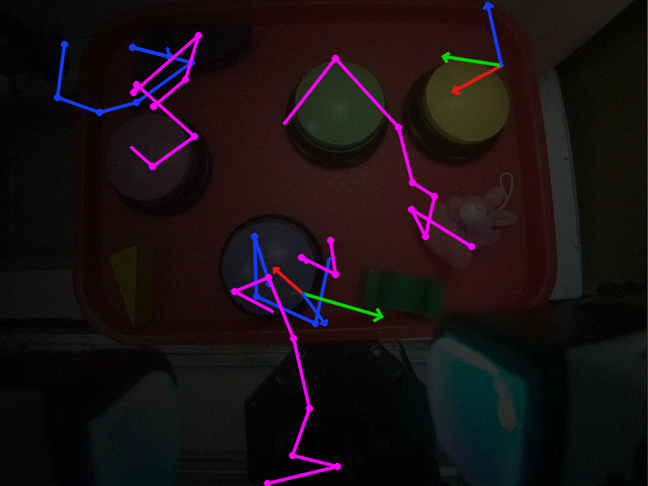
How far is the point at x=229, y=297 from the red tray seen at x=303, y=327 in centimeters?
6.4 cm

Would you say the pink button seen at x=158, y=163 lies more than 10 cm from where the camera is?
Yes

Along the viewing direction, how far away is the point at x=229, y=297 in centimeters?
26.0 cm

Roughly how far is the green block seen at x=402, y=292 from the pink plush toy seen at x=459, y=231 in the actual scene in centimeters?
6.6 cm

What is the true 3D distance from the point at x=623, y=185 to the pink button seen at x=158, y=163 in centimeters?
37.9 cm

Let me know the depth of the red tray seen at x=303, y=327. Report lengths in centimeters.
27.0 cm

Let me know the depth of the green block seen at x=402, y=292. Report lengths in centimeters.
26.9 cm

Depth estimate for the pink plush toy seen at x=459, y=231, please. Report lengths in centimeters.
26.4 cm

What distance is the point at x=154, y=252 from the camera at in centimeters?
28.4 cm

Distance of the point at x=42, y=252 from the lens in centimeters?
28.9 cm

